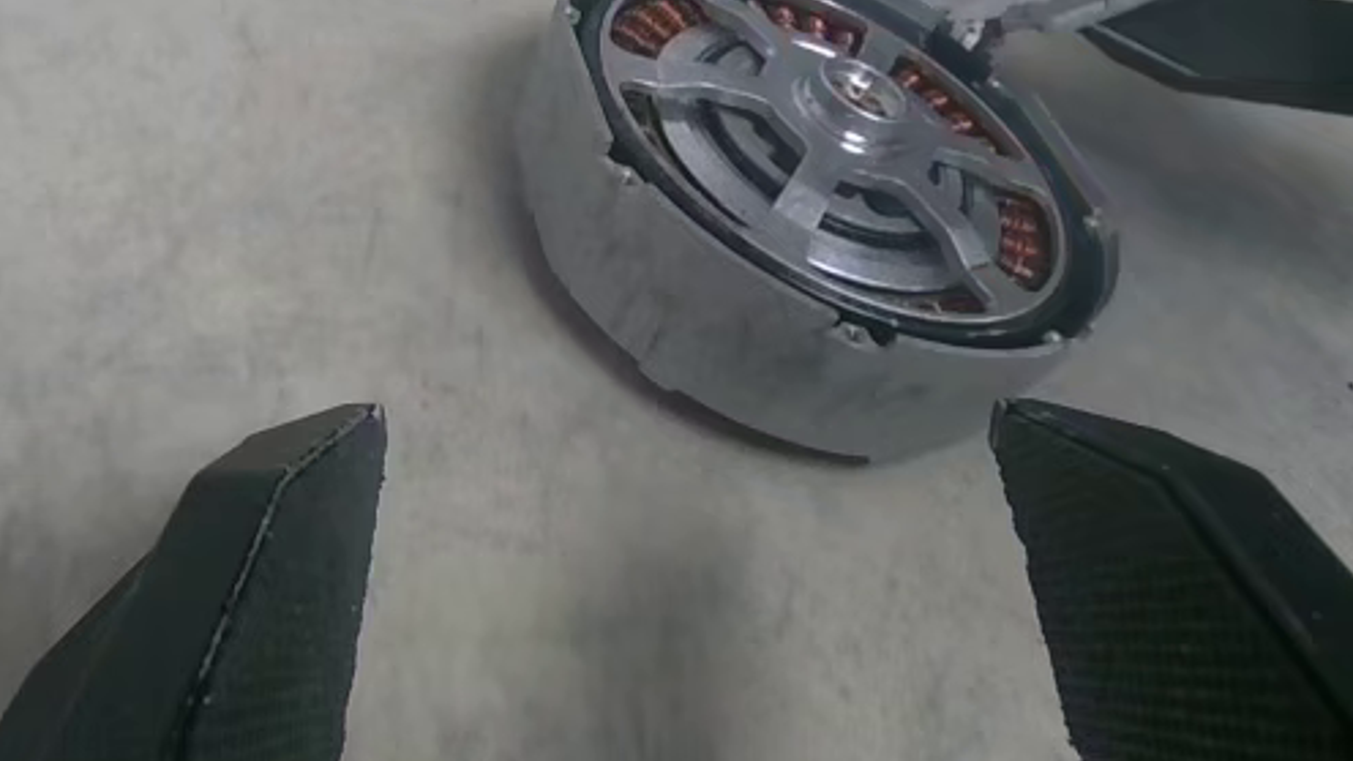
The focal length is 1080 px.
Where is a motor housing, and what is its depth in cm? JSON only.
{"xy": [800, 268], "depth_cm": 13.4}
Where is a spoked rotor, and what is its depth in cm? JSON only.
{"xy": [846, 148], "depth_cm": 15.6}
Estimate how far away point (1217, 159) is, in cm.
26.1
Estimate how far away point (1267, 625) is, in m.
0.064
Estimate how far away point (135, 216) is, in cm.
13.4
